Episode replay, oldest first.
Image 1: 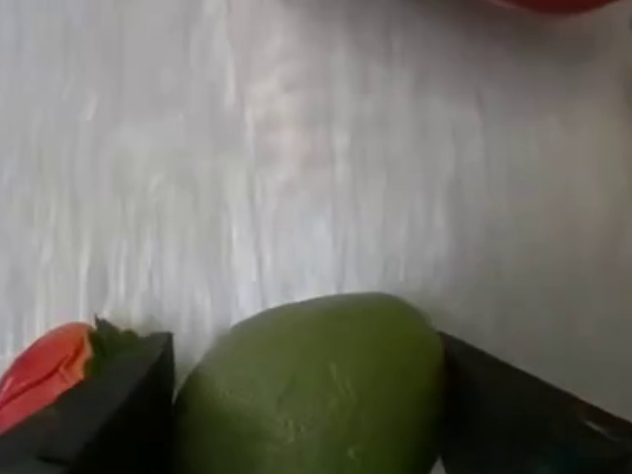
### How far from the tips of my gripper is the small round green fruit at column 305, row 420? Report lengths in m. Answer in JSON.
{"estimate_m": 0.029}

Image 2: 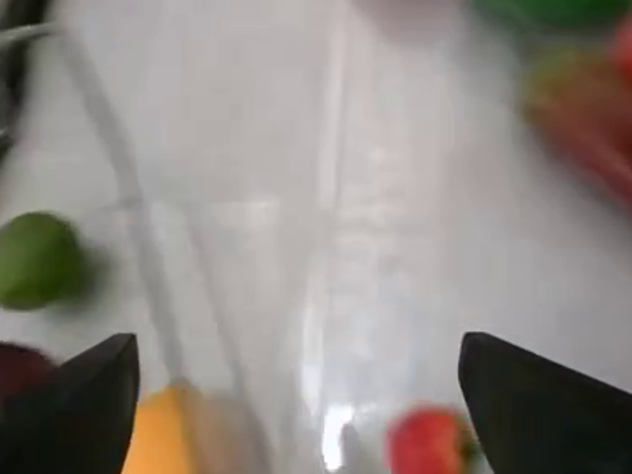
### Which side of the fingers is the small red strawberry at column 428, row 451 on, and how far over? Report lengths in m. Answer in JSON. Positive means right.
{"right_m": 0.051}

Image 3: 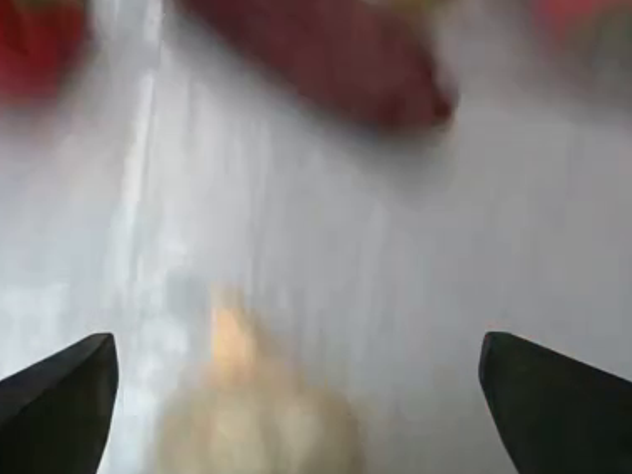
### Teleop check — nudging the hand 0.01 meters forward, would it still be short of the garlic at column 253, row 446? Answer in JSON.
{"estimate": true}

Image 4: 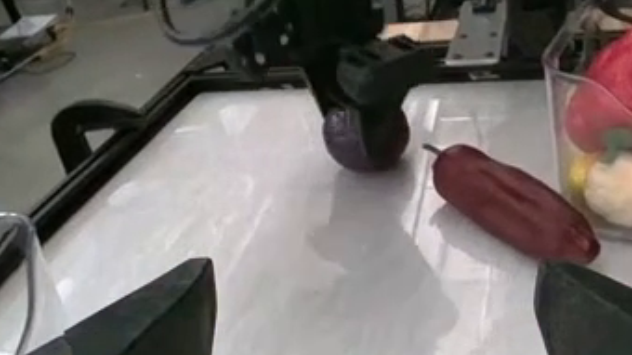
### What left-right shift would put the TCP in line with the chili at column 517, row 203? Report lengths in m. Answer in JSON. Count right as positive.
{"right_m": 0.107}

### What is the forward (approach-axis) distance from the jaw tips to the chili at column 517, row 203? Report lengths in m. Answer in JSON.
{"estimate_m": 0.237}

